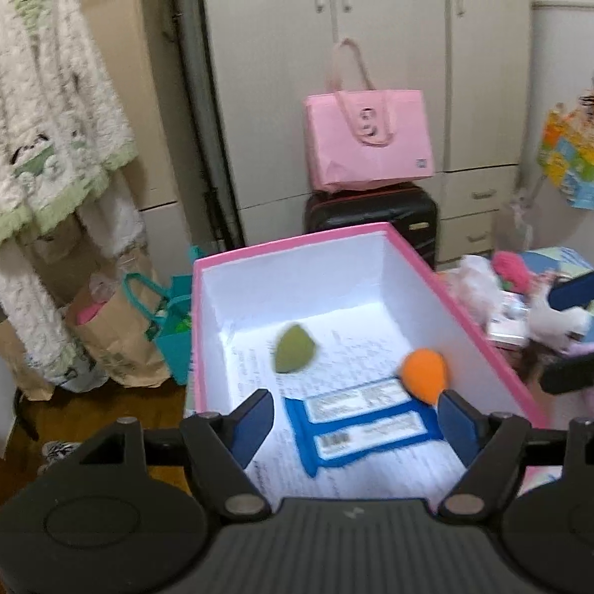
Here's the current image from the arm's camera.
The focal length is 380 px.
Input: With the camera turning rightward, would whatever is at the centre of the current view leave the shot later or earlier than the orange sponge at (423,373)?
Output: Earlier.
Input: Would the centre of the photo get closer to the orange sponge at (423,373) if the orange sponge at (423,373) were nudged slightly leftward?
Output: Yes.
